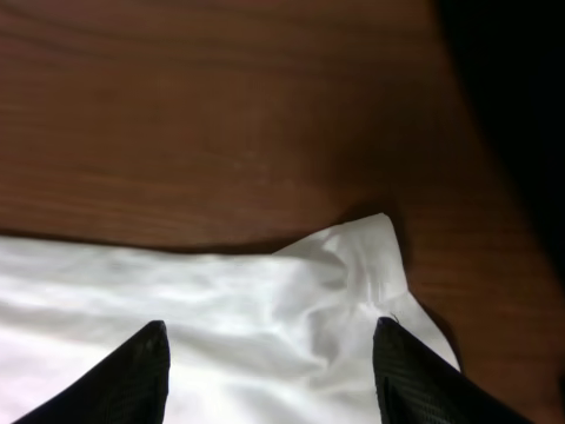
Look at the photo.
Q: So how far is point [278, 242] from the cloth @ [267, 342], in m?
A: That's roughly 0.052 meters.
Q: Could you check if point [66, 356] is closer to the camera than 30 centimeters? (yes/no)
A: Yes.
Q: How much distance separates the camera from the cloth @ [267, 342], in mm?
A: Close to 195 millimeters.
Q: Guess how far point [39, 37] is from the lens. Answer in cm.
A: Maybe 22.3 centimeters.
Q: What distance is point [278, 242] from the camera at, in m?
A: 0.203 meters.
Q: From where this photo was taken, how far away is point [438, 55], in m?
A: Depth: 0.202 meters.
